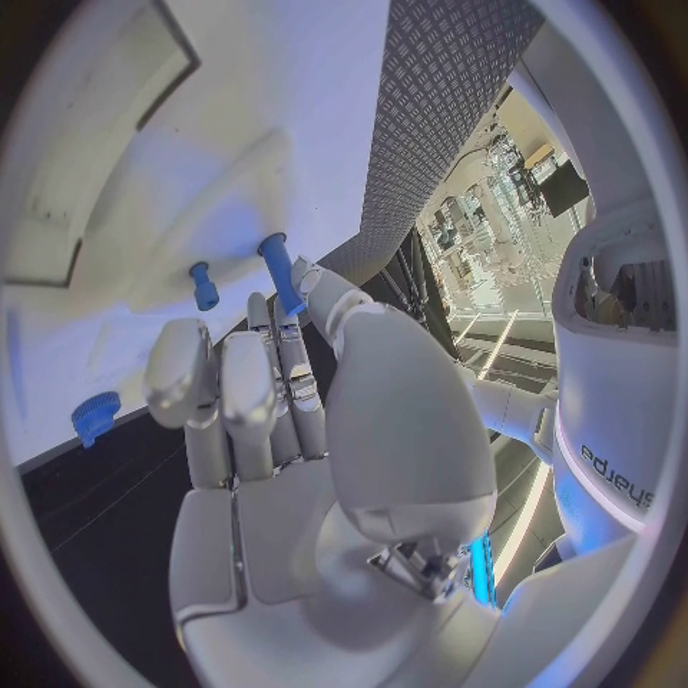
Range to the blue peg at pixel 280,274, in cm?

approx. 11.9 cm

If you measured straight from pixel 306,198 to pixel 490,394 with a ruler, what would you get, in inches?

approx. 19.6 in

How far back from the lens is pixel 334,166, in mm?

approx. 100 mm

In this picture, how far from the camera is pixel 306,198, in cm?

approx. 11.0 cm

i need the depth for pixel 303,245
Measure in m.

approx. 0.163 m

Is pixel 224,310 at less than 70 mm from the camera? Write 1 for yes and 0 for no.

0

